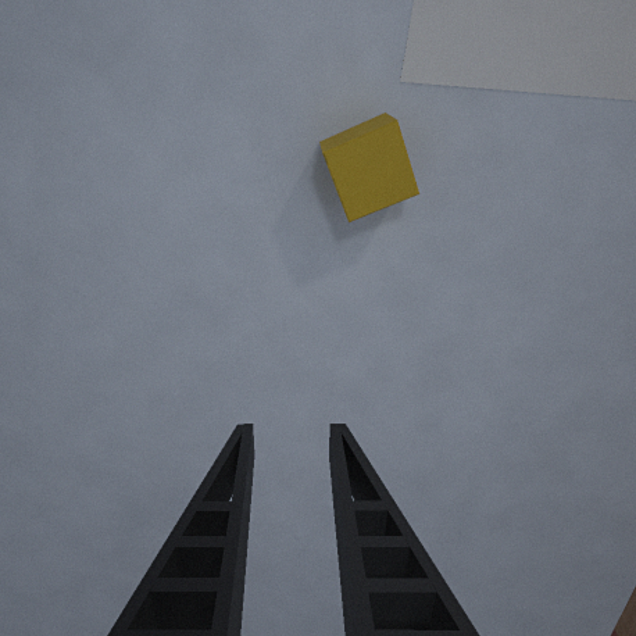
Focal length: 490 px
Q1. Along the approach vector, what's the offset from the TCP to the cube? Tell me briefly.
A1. The cube: 27.6 cm.

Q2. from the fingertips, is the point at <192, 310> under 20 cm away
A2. No

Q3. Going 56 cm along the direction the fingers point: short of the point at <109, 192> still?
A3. No

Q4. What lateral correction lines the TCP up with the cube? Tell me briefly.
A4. Looks like 6.0 cm right.

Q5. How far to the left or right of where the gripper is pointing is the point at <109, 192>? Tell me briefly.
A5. 16.3 cm left, approximately.

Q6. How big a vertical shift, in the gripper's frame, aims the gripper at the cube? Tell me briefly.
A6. You need 2.5 cm up.

